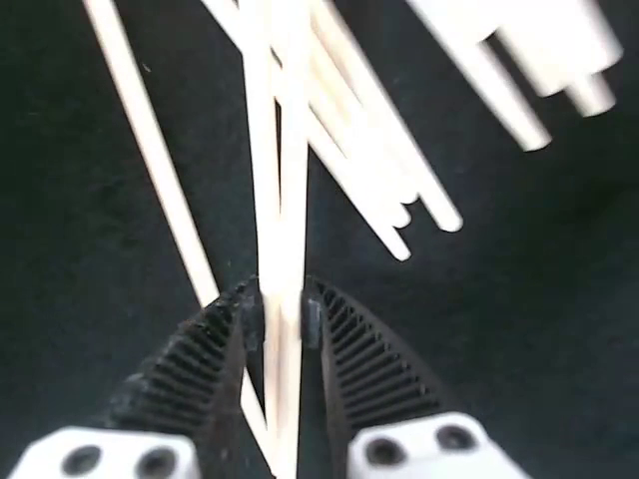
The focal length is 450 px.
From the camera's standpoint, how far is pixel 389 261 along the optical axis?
0.138m

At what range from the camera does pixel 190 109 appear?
120 millimetres

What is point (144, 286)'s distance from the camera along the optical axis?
0.135 metres

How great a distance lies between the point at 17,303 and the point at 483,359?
14.6 centimetres

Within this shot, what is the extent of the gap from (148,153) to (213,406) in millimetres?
70

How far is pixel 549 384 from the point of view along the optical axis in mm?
156

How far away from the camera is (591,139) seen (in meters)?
0.130

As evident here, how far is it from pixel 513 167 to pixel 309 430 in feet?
0.354

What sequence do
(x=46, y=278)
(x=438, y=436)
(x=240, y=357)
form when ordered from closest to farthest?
(x=438, y=436)
(x=240, y=357)
(x=46, y=278)

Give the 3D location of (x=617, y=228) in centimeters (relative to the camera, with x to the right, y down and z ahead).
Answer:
(9.3, -0.2, 13.9)

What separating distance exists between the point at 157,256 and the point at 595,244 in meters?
0.133

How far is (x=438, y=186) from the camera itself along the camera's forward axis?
5.18 inches

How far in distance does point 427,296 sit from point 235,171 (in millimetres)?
71

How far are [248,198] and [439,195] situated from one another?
56 millimetres

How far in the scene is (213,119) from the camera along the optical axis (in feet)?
0.397

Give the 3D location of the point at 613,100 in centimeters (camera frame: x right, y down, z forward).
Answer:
(8.3, -3.7, 12.6)

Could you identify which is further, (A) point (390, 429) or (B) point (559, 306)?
(B) point (559, 306)

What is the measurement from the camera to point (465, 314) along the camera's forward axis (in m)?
0.146

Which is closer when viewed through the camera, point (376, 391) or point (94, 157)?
point (376, 391)

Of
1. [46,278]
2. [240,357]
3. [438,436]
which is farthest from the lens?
[46,278]

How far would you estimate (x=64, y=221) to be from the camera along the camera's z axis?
12.7 cm

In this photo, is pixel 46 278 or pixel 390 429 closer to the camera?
pixel 390 429

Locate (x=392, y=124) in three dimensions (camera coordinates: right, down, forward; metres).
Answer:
(0.022, -0.030, 0.125)
